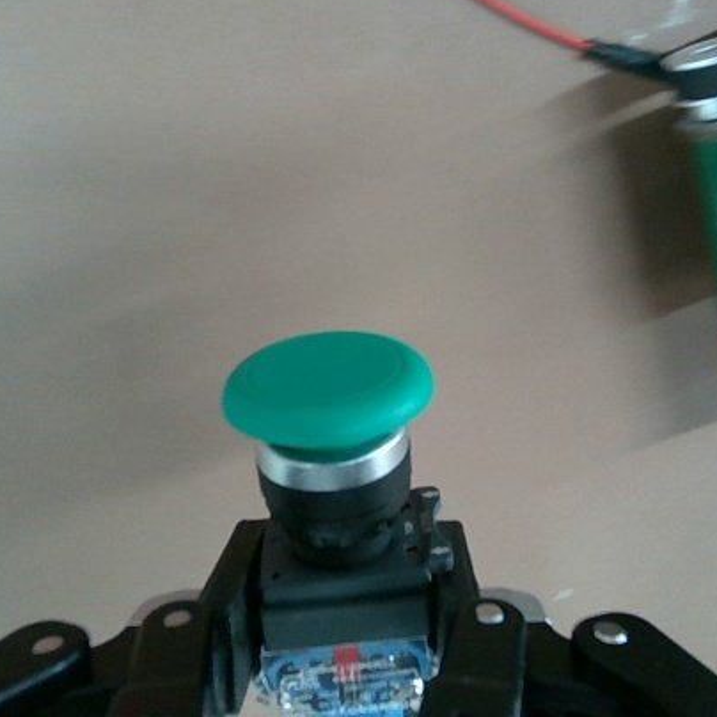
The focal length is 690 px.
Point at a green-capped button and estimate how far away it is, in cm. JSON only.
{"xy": [323, 389], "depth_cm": 11.7}
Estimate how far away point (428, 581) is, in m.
0.124
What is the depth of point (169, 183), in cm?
27.9
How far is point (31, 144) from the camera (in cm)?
26.7
